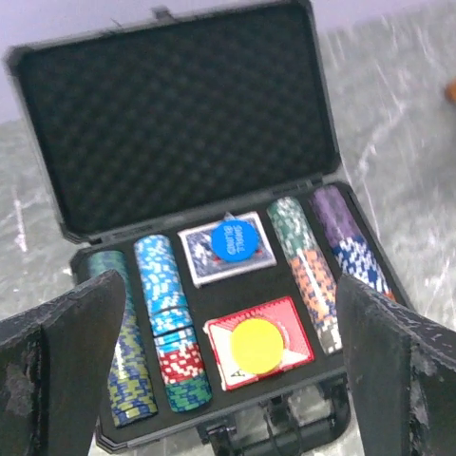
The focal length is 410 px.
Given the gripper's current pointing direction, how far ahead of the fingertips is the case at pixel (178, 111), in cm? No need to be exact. Approximately 32 cm
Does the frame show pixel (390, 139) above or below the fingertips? Above
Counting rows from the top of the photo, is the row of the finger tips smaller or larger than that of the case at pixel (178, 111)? Larger
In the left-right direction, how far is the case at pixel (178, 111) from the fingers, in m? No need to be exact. 0.07 m left
